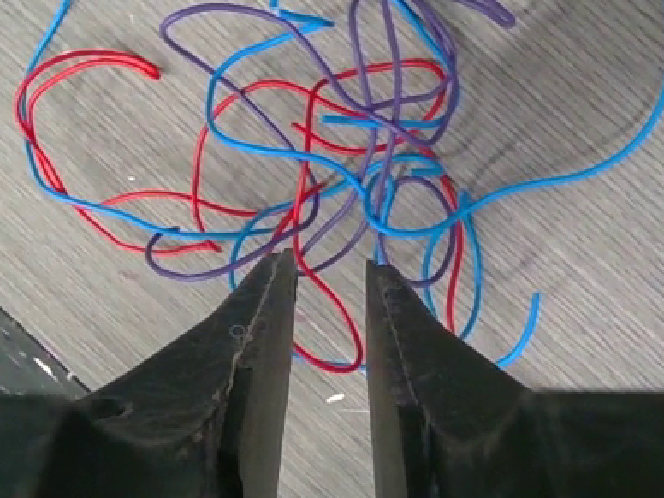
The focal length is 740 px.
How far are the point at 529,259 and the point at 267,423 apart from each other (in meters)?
0.14

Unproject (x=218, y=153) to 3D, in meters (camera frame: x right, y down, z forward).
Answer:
(-0.039, -0.033, 0.254)

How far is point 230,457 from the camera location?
0.267ft

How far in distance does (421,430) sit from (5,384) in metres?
0.33

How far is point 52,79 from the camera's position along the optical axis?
0.26 m

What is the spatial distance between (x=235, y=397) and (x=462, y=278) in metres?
0.17

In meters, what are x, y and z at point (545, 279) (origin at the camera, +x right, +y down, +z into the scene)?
(0.066, 0.009, 0.230)

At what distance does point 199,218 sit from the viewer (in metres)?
0.27

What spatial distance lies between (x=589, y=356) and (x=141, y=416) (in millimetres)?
193

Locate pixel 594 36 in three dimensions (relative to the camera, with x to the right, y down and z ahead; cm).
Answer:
(7.0, -5.7, 19.3)

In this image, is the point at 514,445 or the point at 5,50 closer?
the point at 514,445

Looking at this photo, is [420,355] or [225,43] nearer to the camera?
[420,355]

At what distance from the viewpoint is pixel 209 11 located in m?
0.23

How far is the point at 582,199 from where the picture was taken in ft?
0.70

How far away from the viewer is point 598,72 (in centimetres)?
19.7

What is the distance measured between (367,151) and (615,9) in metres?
0.08

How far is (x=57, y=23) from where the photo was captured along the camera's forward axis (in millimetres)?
252

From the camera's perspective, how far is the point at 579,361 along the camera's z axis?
0.784ft

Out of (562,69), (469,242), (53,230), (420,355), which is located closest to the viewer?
(420,355)

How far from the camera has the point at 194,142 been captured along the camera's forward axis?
256mm

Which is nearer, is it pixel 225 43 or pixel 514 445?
pixel 514 445

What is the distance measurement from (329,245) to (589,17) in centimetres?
11.1

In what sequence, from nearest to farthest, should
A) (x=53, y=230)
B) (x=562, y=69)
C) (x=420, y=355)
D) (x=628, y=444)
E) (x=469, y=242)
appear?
(x=628, y=444), (x=420, y=355), (x=562, y=69), (x=469, y=242), (x=53, y=230)
